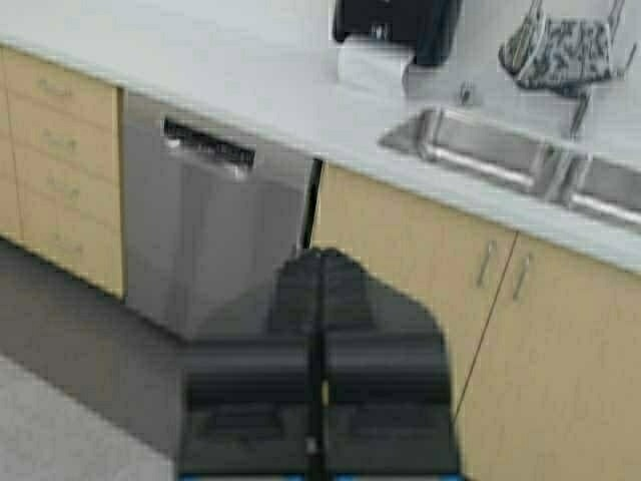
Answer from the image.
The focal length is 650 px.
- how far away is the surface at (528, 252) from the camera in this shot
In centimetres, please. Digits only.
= 117
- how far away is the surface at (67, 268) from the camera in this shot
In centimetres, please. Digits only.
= 187
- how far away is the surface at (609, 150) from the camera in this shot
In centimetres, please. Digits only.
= 148
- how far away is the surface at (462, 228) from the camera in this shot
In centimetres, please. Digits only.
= 121
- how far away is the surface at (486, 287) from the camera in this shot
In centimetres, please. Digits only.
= 124
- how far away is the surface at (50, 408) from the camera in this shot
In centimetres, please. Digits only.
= 157
